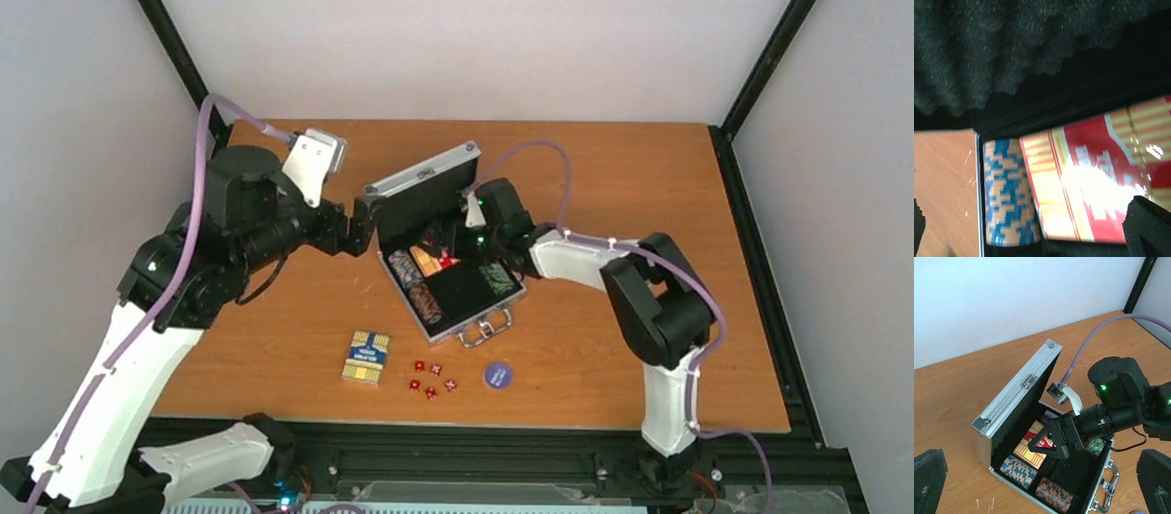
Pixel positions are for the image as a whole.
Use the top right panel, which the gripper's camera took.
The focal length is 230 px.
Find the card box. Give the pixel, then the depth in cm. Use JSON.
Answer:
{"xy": [1108, 174], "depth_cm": 12.0}

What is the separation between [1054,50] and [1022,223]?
0.107 metres

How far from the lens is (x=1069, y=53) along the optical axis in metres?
0.121

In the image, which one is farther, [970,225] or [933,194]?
[933,194]

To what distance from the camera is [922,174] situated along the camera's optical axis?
31.5 cm

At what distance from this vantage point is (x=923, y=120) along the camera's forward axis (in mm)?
155

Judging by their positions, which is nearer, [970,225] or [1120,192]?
[1120,192]

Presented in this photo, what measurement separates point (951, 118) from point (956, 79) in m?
0.060

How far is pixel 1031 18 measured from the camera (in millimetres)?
83

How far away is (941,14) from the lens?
0.234 feet

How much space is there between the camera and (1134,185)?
114 mm

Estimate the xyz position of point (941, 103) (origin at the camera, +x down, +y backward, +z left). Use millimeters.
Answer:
(-17, -155, 70)

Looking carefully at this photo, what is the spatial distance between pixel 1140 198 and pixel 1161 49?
0.212ft

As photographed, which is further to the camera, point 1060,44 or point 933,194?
point 933,194

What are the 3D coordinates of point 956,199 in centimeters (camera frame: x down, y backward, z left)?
(8.0, -25.4, 9.7)

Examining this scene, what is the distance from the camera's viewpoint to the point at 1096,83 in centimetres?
12.4

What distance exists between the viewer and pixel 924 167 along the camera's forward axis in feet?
1.029
